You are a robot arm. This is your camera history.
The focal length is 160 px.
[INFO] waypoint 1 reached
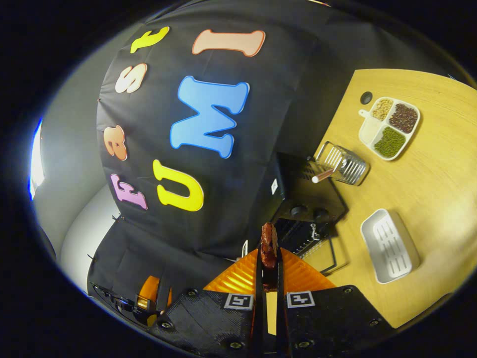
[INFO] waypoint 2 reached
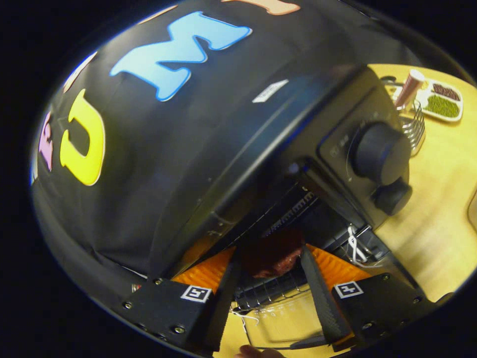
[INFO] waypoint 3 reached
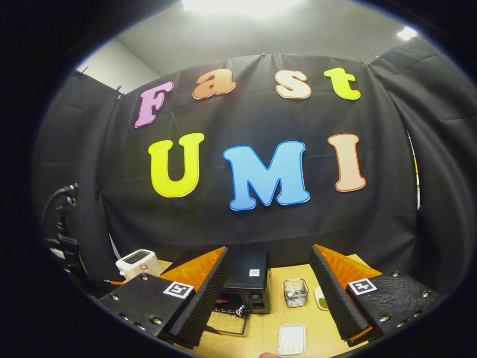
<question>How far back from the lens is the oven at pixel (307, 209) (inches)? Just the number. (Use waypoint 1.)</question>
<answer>12.5</answer>
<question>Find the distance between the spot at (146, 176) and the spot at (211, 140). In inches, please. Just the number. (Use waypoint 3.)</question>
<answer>15.8</answer>
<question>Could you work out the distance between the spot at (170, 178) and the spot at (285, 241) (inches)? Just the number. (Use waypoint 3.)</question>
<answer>24.3</answer>
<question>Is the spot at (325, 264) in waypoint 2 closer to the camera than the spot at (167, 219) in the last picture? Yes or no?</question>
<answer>yes</answer>
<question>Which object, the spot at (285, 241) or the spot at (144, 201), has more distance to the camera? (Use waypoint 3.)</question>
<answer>spot at (144, 201)</answer>
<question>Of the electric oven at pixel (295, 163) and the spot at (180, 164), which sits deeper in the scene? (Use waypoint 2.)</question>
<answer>spot at (180, 164)</answer>
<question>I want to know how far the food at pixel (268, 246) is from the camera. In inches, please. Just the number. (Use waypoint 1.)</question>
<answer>4.1</answer>
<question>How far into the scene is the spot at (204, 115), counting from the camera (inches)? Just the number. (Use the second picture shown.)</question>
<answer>14.2</answer>
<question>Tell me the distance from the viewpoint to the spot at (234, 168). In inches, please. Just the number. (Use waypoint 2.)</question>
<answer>3.0</answer>
